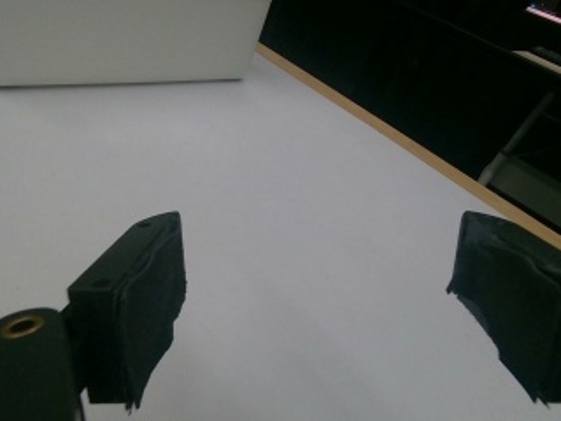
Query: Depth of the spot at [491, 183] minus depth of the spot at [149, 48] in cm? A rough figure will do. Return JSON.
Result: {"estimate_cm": 132}
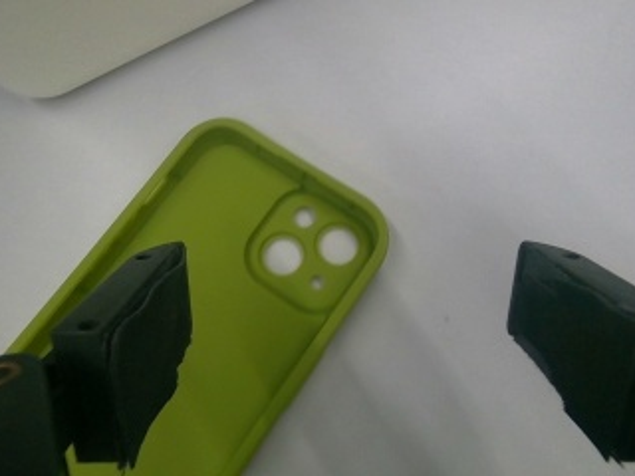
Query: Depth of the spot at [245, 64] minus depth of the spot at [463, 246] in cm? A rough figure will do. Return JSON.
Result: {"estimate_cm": 2}
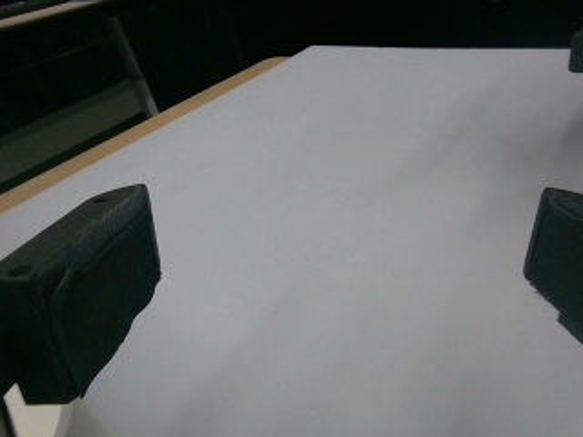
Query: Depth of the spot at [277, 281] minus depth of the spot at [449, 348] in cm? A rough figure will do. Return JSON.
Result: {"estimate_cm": 6}
